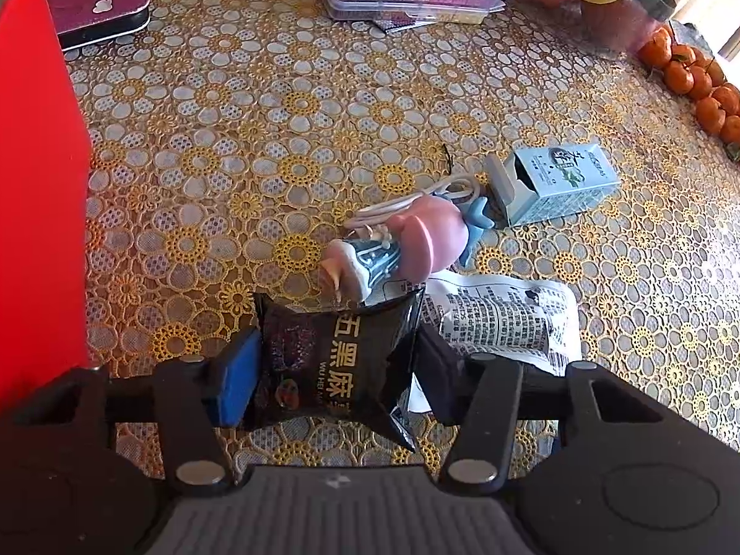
Question: Answer up or down. In the frame, which way is the black snack packet from the pink toy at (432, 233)?
Answer: Down

Question: Is the pink toy narrow enough to fit between fingers with a 6 cm opening? True or false?
Answer: True

